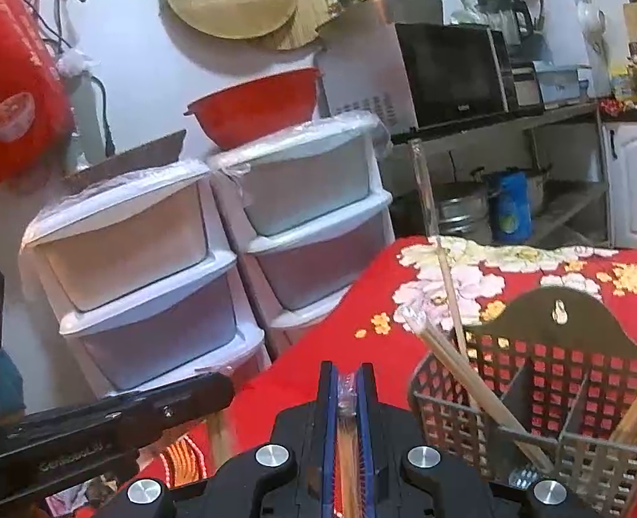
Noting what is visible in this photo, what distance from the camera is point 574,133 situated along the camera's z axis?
148.8 cm

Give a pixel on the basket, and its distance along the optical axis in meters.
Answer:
(549, 370), 0.258 meters

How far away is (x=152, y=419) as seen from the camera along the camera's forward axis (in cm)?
14.9

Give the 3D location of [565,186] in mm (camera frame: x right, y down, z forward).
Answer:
(1040, -320, 1492)

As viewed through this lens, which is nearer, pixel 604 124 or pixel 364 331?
pixel 364 331

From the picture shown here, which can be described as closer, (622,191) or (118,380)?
(118,380)

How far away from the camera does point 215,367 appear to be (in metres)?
0.694

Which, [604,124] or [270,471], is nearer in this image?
[270,471]

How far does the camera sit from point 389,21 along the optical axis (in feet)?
2.693

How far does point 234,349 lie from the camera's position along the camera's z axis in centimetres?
74.0

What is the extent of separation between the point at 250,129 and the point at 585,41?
70.19 inches

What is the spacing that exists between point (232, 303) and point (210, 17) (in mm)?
711

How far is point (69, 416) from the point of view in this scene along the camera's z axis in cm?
13.5

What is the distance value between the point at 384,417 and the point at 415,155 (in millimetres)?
803

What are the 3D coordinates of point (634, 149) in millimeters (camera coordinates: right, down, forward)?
(1293, -476, 1280)

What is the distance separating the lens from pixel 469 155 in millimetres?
1464

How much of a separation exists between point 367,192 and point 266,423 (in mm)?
570

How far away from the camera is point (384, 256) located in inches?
29.78
